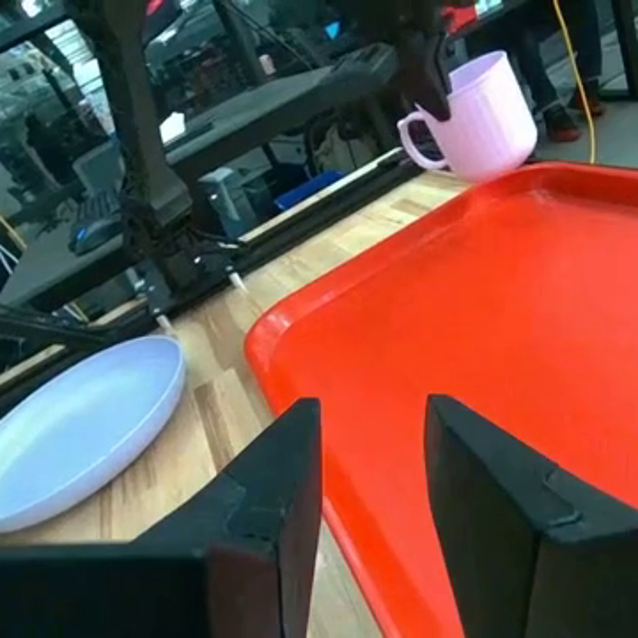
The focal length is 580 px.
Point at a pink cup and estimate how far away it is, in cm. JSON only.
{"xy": [488, 135], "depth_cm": 49.7}
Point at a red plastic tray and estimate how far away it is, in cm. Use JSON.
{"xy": [630, 307], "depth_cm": 37.0}
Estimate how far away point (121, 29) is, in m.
0.56
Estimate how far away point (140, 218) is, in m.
0.69
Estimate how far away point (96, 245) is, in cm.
108.0
